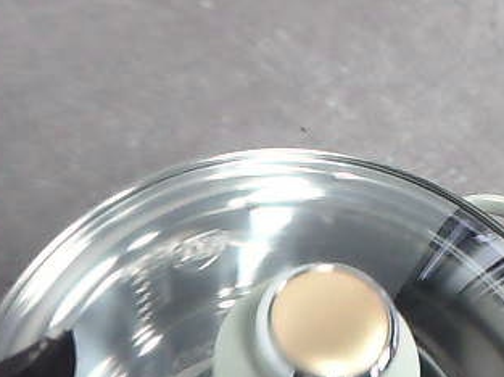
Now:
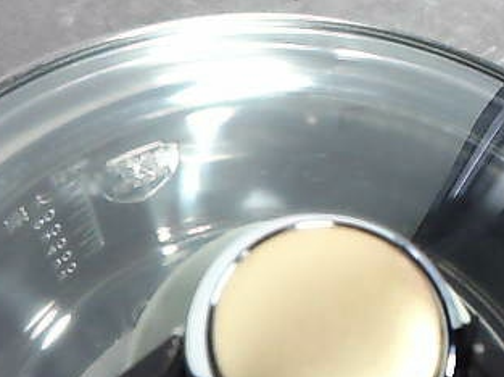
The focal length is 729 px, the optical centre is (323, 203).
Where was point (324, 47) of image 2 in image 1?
[326, 168]
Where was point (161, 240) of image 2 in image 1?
[217, 289]
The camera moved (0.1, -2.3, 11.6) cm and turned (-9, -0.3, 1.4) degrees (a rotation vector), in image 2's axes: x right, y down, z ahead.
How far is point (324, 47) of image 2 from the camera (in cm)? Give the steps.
Same point in image 1: (326, 168)
Lens distortion: small
Without the rotation = (326, 168) rotated by (9, 0.3, -1.4) degrees = (328, 51)
Parallax in x = 328 − 324 = 4 px, too small to triangulate
Depth by eye ≈ 21.7 cm
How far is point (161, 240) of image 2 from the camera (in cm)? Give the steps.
Same point in image 1: (217, 289)
Lens distortion: small
Without the rotation = (217, 289) rotated by (9, 0.3, -1.4) degrees = (222, 177)
Parallax in y = 177 − 240 = -63 px
Pixels from centre = 177 − 203 = -26 px
Depth = (focal length × move down − pixels from centre × move ahead) ÷ parallax = (729 × (-2.3) − (-26) × 11.6) ÷ (-63) = (-1676.7 − (-301.6)) ÷ (-63) = -1375.1 ÷ (-63) = 21.8 cm
